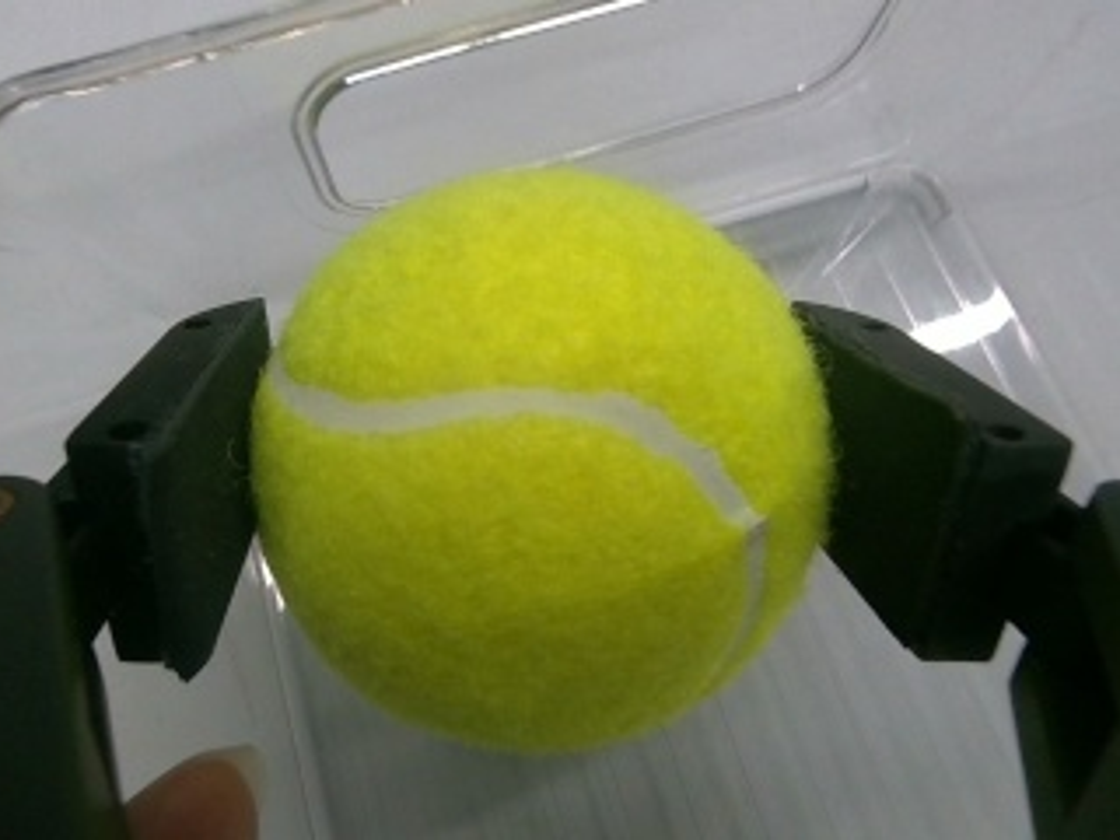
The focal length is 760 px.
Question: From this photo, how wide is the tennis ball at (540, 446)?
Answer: ~6.7 centimeters.

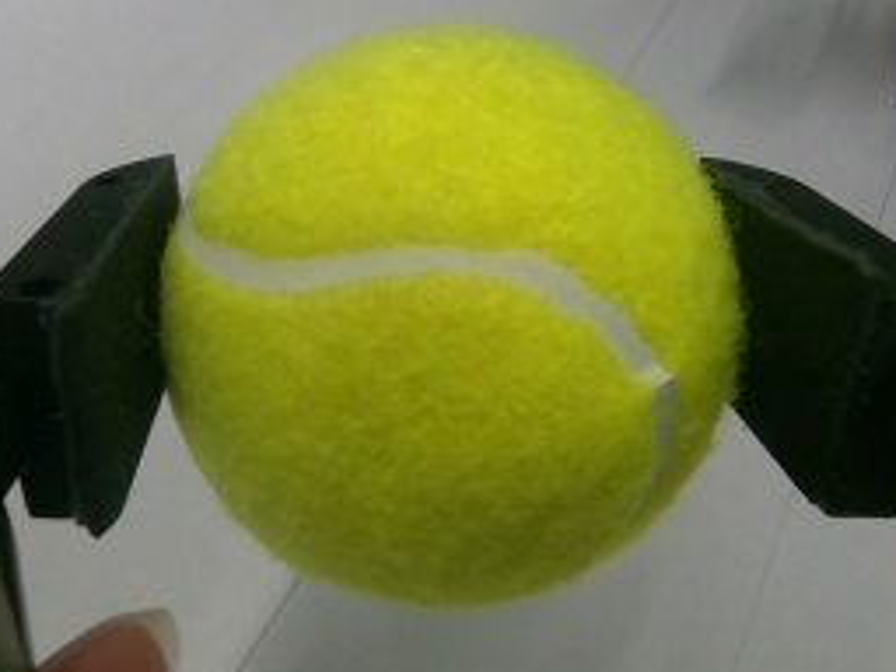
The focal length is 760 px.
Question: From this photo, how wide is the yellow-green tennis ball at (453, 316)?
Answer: ~6.6 centimeters.

